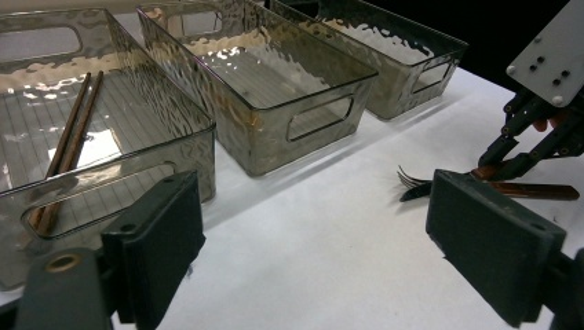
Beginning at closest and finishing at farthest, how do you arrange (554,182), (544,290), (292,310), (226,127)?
(544,290), (292,310), (226,127), (554,182)

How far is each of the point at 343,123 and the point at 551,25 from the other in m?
0.18

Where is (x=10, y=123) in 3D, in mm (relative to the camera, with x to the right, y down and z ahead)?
(-275, -41, 290)

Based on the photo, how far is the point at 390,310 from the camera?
0.673 feet

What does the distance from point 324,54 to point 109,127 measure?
246 mm

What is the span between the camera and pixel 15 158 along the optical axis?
10.18 inches

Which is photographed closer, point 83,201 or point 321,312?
point 321,312

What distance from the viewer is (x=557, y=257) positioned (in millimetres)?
61

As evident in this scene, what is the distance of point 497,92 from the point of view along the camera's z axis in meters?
0.48

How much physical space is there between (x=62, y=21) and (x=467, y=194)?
0.41 metres

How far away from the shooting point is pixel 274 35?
410mm

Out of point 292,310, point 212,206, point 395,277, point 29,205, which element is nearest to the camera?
point 29,205

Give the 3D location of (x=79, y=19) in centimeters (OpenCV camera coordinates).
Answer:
(-23.5, -16.1, 32.7)

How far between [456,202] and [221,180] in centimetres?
22.2

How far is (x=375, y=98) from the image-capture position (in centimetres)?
37.6

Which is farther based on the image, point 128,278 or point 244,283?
point 244,283

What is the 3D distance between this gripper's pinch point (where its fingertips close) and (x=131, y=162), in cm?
12.4

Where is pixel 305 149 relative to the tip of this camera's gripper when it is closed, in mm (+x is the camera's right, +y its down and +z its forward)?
(4, -24, 188)

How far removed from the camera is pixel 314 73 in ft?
1.23

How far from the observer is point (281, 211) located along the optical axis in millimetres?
257

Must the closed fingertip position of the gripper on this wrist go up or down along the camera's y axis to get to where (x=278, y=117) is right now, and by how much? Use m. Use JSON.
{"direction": "up", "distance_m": 0.046}

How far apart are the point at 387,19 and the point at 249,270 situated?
0.45m

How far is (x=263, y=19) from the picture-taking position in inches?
16.42

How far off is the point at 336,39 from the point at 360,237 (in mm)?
262

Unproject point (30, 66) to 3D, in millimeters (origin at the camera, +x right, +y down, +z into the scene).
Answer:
(-289, -110, 329)

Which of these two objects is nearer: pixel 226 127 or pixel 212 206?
pixel 212 206

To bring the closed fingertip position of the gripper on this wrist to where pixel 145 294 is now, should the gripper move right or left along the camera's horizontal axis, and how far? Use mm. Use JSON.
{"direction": "left", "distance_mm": 42}
